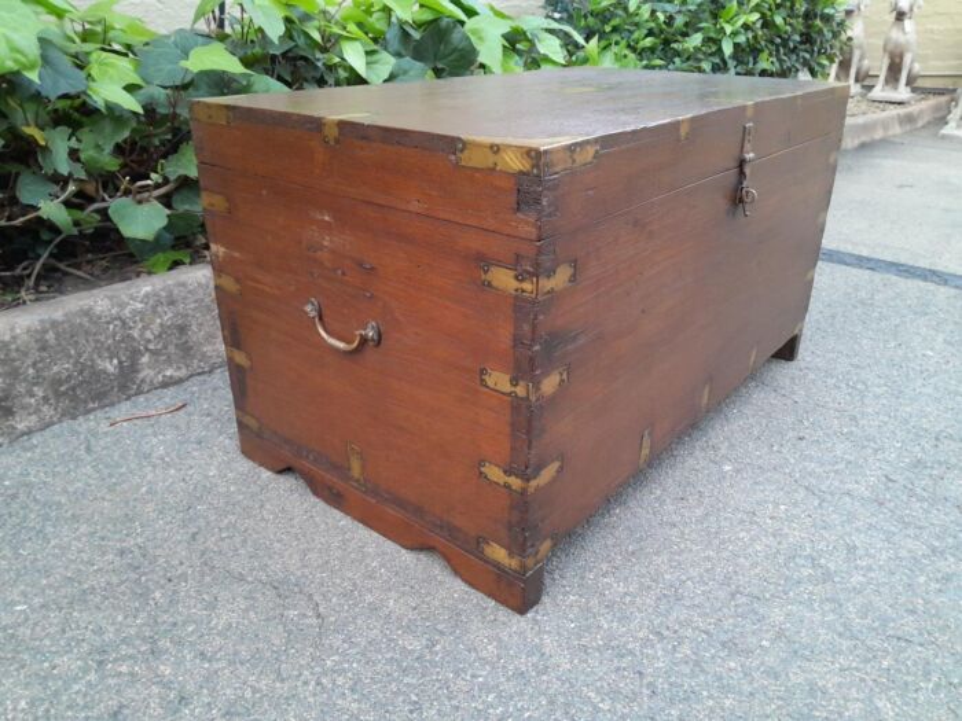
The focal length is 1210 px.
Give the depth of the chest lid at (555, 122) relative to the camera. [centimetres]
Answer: Roughly 155.9 cm
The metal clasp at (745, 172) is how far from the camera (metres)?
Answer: Roughly 1.817 m
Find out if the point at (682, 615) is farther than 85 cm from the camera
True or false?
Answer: True
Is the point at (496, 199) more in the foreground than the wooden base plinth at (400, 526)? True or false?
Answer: True
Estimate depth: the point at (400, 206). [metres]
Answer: Roughly 1.544 m
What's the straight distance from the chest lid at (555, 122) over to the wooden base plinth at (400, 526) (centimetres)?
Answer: Roughly 61.7 cm
